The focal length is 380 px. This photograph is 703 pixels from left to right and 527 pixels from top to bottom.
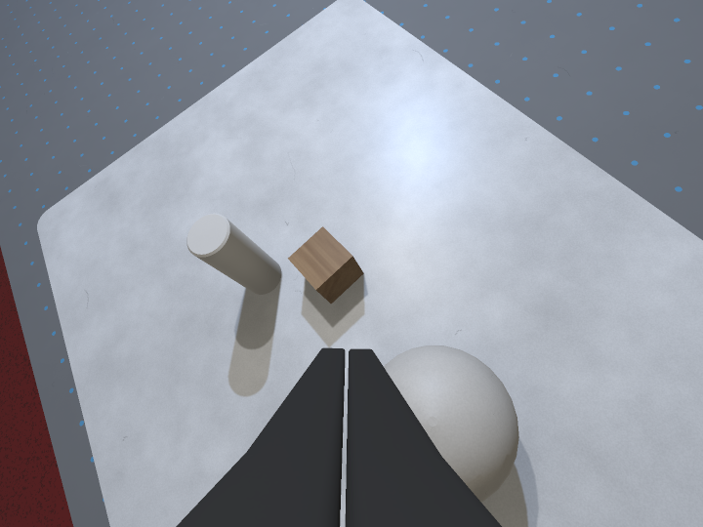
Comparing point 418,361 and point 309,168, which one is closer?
point 418,361

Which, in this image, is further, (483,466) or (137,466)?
(137,466)

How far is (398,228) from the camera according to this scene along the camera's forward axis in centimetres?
24.8

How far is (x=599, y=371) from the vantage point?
0.619ft

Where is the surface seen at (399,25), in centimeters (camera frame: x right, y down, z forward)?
(4.1, -20.3, 32.1)

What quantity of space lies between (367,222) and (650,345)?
0.169 meters

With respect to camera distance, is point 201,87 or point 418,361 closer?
point 418,361

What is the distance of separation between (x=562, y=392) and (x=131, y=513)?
0.826ft

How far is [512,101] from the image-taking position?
263 mm

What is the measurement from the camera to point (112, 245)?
30.9 cm

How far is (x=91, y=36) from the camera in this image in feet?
1.478

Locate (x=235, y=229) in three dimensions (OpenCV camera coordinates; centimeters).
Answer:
(-6.3, -1.8, 20.6)

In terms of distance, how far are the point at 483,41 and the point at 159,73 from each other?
0.314 metres

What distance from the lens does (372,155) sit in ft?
0.904

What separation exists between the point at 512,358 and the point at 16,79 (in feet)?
2.034

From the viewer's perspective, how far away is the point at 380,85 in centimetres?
30.0

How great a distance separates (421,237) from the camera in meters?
0.241
